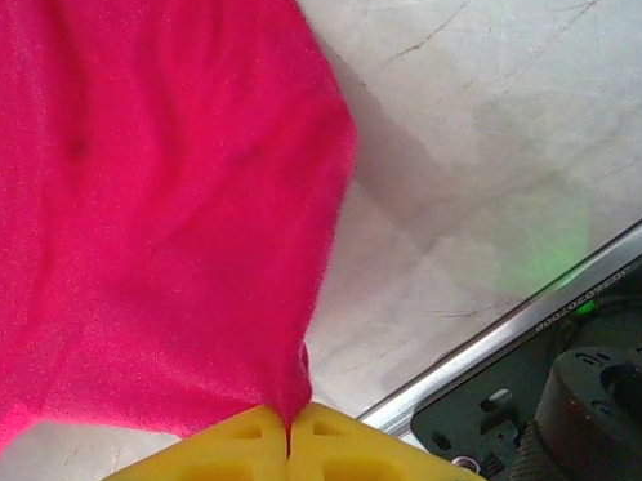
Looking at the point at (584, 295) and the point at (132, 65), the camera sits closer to the point at (584, 295).
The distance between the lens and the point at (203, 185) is 26.5 centimetres.
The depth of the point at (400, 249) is 24.5 centimetres.
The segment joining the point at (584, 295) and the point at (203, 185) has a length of 18.7 centimetres.
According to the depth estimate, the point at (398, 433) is 26.3 centimetres from the camera.
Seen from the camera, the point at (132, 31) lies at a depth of 26.2 centimetres.
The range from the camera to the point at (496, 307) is 23.7 centimetres.
